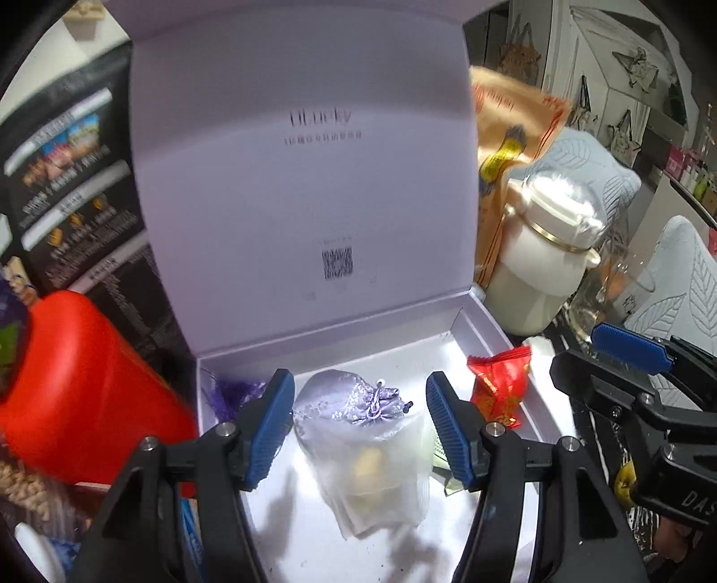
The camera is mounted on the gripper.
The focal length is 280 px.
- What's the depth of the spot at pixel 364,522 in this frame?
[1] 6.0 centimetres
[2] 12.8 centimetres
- [2] 12.8 centimetres
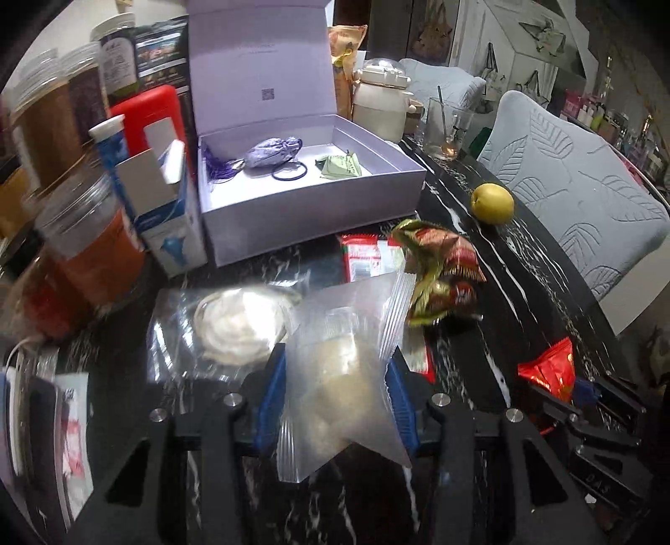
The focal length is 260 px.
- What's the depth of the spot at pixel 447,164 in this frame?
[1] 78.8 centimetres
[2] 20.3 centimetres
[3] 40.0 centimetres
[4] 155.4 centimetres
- [3] 40.0 centimetres
